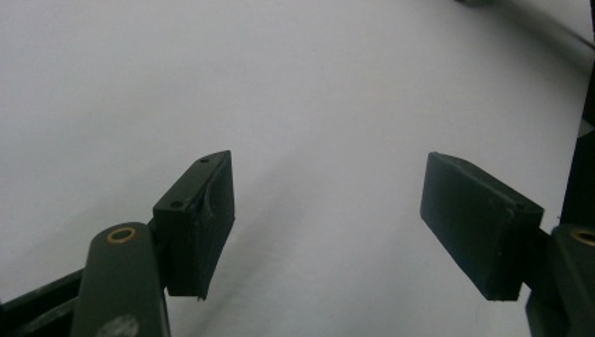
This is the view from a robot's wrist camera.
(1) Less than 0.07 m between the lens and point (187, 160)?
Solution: Nope.
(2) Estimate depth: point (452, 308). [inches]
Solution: Looks like 6.1 in.
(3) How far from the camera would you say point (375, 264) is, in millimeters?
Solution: Maybe 155 mm.
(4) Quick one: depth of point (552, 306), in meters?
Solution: 0.061 m.
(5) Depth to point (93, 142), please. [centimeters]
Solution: Close to 14.6 cm.
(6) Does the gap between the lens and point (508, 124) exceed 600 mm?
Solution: Nope.
